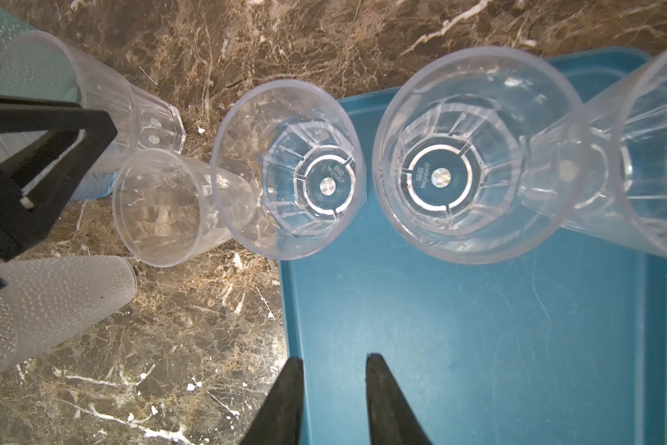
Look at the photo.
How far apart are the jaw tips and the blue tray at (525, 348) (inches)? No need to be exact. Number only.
7
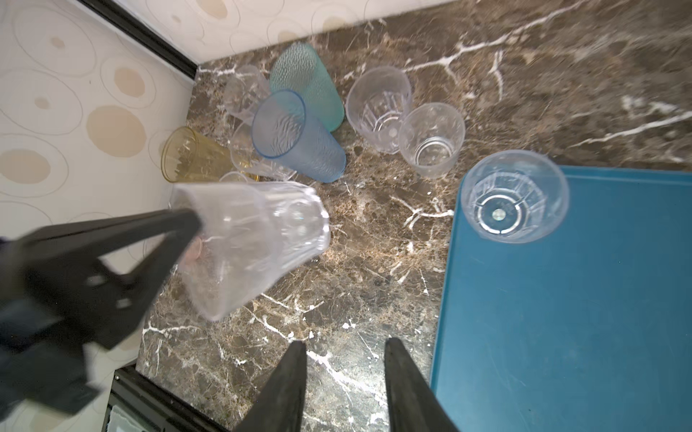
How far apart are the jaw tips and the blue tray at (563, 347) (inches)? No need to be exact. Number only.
12
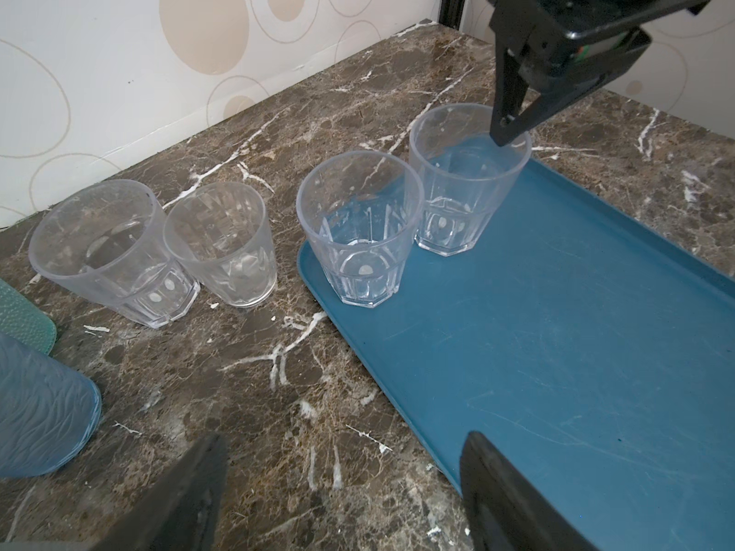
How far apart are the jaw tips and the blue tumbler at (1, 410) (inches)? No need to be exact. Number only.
8
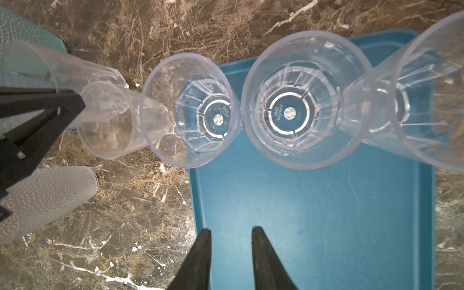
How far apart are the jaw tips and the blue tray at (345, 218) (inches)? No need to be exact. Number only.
7
